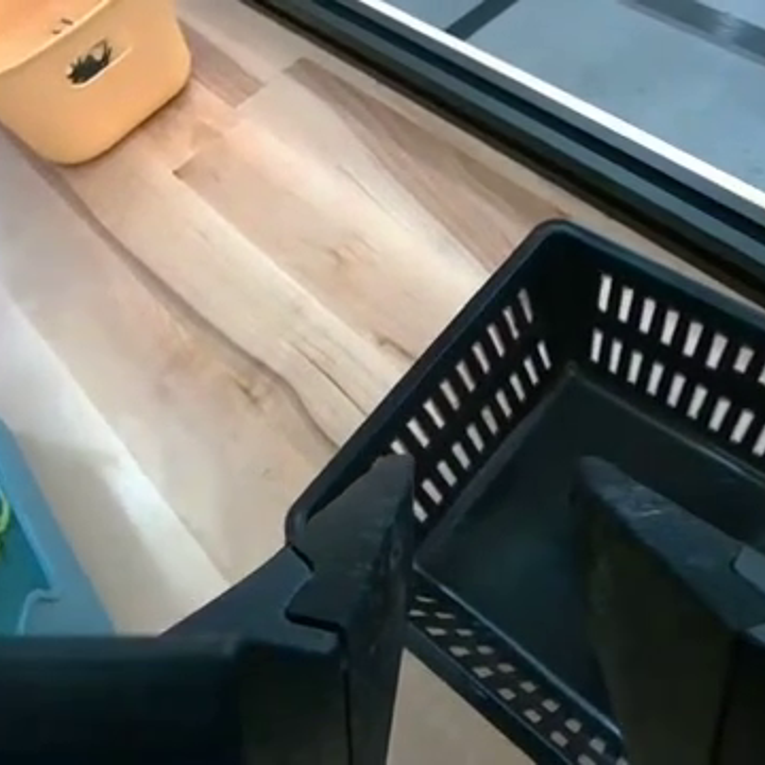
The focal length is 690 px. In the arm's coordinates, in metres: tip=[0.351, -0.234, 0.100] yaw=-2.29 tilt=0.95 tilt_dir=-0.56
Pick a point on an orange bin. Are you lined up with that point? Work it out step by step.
Orange bin: at (41, 62)
Going straight down, the gripper lands at: (551, 630)
Offset right in the image: about -0.183 m
Offset up in the image: about 0.213 m
Image right, in the arm's axes = (cos(yaw), sin(yaw)) = (cos(-2.29), sin(-2.29)) = (-0.659, -0.752)
Image up, in the arm's axes = (-sin(yaw), cos(yaw)) = (0.752, -0.659)
Move = offset right * image right + offset up * image up = -0.183 * (-0.659, -0.752) + 0.213 * (0.752, -0.659) = (0.281, -0.003) m
New position = tip + move = (0.351, -0.234) + (0.281, -0.003) = (0.632, -0.237) m
Length of the move = sqrt(0.281^2 + (-0.003)^2) = 0.281 m
Lined up (within 0.02 m)? 0.281 >= 0.02, so no
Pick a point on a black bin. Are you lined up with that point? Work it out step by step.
Black bin: at (763, 511)
Going straight down, the gripper lands at: (551, 630)
Offset right in the image: about 0.062 m
Offset up in the image: about 0.031 m
Image right, in the arm's axes = (cos(yaw), sin(yaw)) = (cos(-2.29), sin(-2.29)) = (-0.659, -0.752)
Image up, in the arm's axes = (-sin(yaw), cos(yaw)) = (0.752, -0.659)
Move = offset right * image right + offset up * image up = 0.062 * (-0.659, -0.752) + 0.031 * (0.752, -0.659) = (-0.018, -0.067) m
New position = tip + move = (0.351, -0.234) + (-0.018, -0.067) = (0.333, -0.301) m
Length of the move = sqrt((-0.018)^2 + (-0.067)^2) = 0.069 m
Lined up (within 0.02 m)? 0.069 >= 0.02, so no
